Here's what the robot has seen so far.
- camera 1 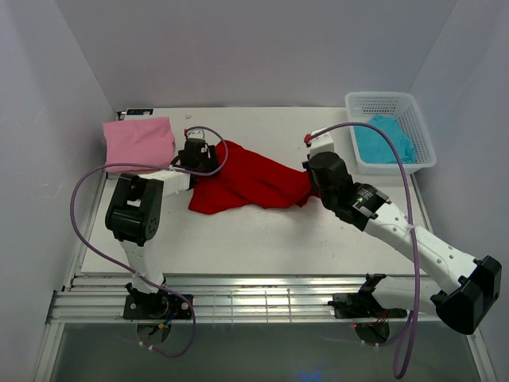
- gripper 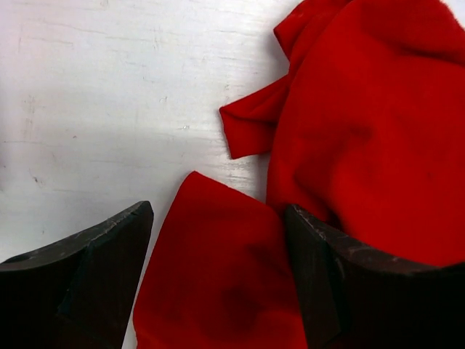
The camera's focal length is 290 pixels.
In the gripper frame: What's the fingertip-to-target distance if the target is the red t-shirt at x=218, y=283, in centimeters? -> Close to 4.0 cm.
